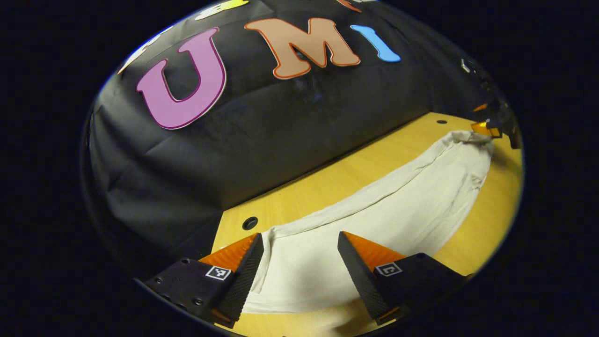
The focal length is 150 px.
From where this photo was taken, how far away is the yellow wooden tabletop at 327,182, in centimeters? 41.2 cm
How far from the camera would you say the black cloth wall at 234,140 is, in centimeters? 36.8 cm
Tell me the distance from the viewpoint to the surface at 178,202. Use centimeters. 37.0 cm
How far does the pale off-white cotton trousers at 374,220 lie from the point of view of this shot, in centimeters? 23.1 cm
Which is farther out, the surface at 220,254 or the surface at 291,64? The surface at 291,64
Depth reading at the surface at 275,113, in centimeters? 36.6 cm
How far does the camera sit from the surface at 316,90, in centimeters? 36.6 cm
Estimate the camera's range to the surface at 272,229. Use centimeters. 30.8 cm
